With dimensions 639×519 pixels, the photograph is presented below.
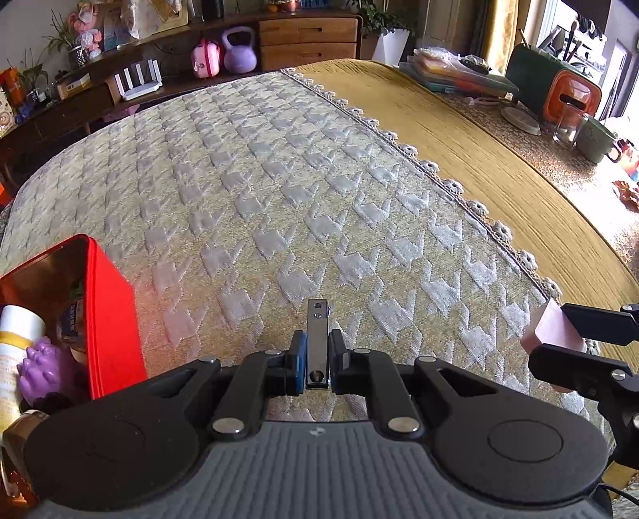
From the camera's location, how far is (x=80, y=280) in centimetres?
17.6

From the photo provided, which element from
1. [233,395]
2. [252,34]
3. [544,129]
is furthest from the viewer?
[252,34]

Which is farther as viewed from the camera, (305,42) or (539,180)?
(305,42)

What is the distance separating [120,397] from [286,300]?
142 millimetres

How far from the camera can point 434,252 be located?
0.223 meters

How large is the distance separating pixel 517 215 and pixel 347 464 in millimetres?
300

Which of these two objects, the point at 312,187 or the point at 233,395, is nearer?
the point at 233,395

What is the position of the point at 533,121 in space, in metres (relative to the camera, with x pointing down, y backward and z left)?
(-0.264, -0.390, -0.397)

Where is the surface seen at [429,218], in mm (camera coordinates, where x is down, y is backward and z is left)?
(-41, -244, -98)

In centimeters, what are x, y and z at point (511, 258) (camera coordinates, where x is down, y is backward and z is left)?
(-0.7, -21.9, -16.9)

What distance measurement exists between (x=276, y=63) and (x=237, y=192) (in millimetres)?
1385

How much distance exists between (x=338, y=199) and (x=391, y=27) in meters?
1.517

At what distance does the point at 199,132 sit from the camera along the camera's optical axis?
0.331 meters

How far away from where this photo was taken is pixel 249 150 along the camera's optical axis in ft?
0.989

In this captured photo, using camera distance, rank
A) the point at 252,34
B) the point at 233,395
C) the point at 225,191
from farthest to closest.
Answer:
1. the point at 252,34
2. the point at 225,191
3. the point at 233,395

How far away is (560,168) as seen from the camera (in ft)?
1.075

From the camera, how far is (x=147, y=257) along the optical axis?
8.61 inches

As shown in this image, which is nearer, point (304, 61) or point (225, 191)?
point (225, 191)

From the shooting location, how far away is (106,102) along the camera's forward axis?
113.3cm

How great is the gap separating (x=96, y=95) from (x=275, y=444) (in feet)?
5.951

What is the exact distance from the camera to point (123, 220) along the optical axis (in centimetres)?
24.4

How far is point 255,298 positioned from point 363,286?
0.075 metres

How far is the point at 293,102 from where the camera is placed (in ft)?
1.218
